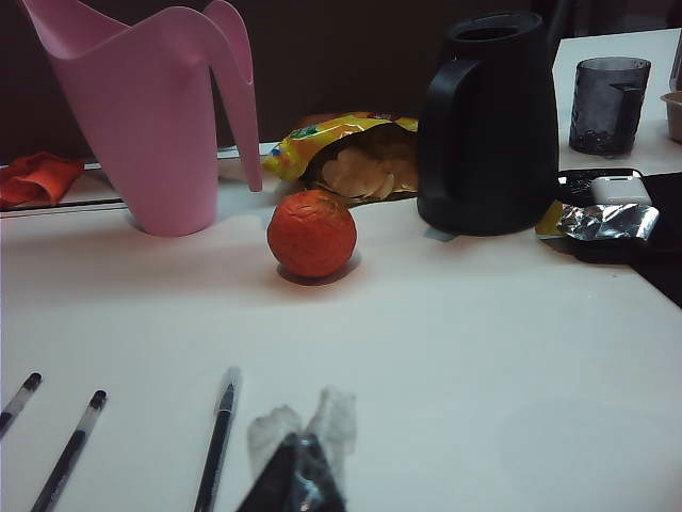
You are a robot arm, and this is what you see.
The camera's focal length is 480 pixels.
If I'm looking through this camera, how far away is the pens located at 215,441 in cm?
27.4
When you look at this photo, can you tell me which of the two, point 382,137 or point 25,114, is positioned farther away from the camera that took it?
point 25,114
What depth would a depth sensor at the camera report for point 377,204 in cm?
52.9
